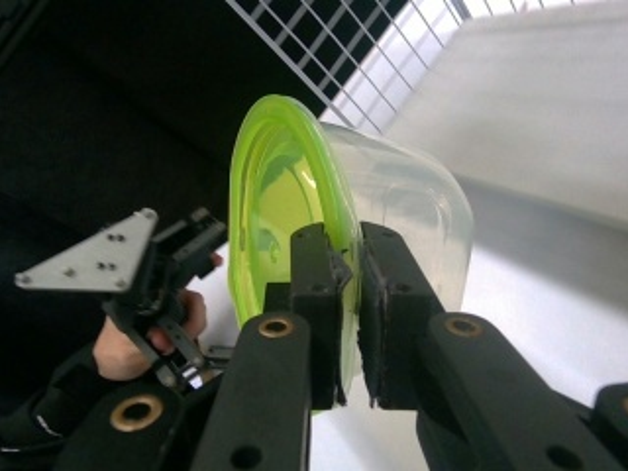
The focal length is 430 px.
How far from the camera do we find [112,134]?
1.11 metres

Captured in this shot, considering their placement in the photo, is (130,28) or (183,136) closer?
(130,28)

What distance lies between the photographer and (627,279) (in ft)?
0.69

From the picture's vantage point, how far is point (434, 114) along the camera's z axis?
357 millimetres

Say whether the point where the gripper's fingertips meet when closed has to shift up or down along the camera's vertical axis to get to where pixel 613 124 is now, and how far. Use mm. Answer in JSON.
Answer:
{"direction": "up", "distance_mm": 69}

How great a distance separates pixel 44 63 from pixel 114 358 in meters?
0.96

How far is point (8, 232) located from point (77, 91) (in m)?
0.39

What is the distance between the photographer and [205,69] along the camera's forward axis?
1177 mm

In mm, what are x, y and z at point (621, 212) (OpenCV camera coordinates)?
(152, -11, 214)

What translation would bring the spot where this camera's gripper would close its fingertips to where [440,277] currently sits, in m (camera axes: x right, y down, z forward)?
(0.040, 0.009, 0.047)

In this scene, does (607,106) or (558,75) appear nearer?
(607,106)

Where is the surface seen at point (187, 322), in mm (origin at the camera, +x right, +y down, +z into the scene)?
(-113, 78, 376)

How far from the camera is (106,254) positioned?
28.6cm

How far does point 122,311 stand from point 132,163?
95.3cm

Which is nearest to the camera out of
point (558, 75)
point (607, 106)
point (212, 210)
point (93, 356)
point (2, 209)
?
point (607, 106)

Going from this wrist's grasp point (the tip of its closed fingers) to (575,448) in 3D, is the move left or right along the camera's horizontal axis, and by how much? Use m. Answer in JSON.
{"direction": "right", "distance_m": 0.022}

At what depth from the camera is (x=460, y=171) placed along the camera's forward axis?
0.30m

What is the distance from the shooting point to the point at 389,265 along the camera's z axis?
8.9 cm

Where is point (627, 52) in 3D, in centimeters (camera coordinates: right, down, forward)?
(18.9, -11.1, 26.0)

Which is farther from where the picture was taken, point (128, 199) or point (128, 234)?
point (128, 199)

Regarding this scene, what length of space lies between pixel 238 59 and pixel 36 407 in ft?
3.49

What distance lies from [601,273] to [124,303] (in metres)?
0.30

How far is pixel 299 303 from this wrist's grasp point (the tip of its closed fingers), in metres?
0.04

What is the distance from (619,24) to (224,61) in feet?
3.56

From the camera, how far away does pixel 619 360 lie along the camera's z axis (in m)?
0.20

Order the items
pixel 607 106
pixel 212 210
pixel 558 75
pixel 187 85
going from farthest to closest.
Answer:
pixel 212 210 → pixel 187 85 → pixel 558 75 → pixel 607 106

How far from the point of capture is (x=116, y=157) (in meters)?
1.13
